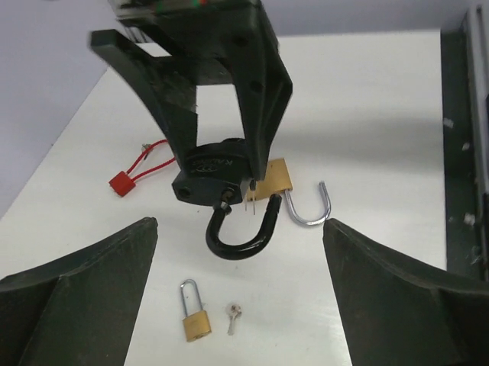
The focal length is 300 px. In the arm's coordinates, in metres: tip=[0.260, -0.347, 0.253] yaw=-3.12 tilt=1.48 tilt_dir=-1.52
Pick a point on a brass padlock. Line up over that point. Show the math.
Brass padlock: at (195, 324)
Spot straight below the gripper: (247, 240)
Error right in the image ≈ -0.111 m
Error up in the image ≈ -0.007 m
Image right, in the arm's axes = (cos(yaw), sin(yaw)) = (cos(-3.12), sin(-3.12)) = (-1.000, -0.022)
Image up, in the arm's axes = (-sin(yaw), cos(yaw)) = (0.022, -1.000)
Move = error right × image right + error up × image up = -0.111 × (-1.000, -0.022) + (-0.007) × (0.022, -1.000) = (0.111, 0.009) m
Target = tip + move = (0.260, -0.347) + (0.111, 0.009) = (0.371, -0.338) m
Length of the move = √(0.111² + 0.009²) = 0.111 m
Lined up already (within 0.02 m)? 0.111 ≥ 0.02, so no
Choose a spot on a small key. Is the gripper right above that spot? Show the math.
Small key: at (233, 310)
Spot straight below the gripper: (247, 240)
Error right in the image ≈ -0.068 m
Error up in the image ≈ 0.008 m, after correcting for the viewing angle (in raw pixels, the point is below the landing spot)
Image right, in the arm's axes = (cos(yaw), sin(yaw)) = (cos(-3.12), sin(-3.12)) = (-1.000, -0.022)
Image up, in the arm's axes = (-sin(yaw), cos(yaw)) = (0.022, -1.000)
Move = error right × image right + error up × image up = -0.068 × (-1.000, -0.022) + 0.008 × (0.022, -1.000) = (0.068, -0.007) m
Target = tip + move = (0.260, -0.347) + (0.068, -0.007) = (0.328, -0.354) m
Length of the move = √(0.068² + (-0.007)²) = 0.068 m
Lined up (within 0.02 m)? 0.068 ≥ 0.02, so no
